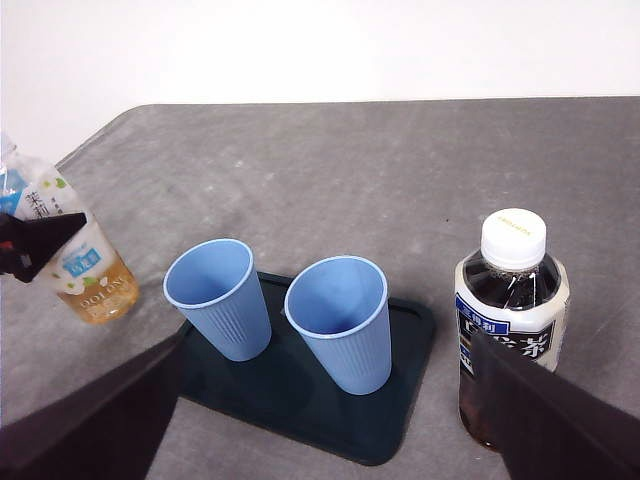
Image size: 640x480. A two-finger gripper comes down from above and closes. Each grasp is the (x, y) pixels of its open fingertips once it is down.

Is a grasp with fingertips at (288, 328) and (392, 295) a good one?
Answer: Yes

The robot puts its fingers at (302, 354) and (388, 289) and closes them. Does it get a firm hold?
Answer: Yes

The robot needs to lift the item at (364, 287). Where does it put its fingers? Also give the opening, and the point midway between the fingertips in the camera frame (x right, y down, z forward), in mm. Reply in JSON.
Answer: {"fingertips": [[288, 331], [393, 297]], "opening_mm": 90, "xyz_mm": [11, 62, 369]}

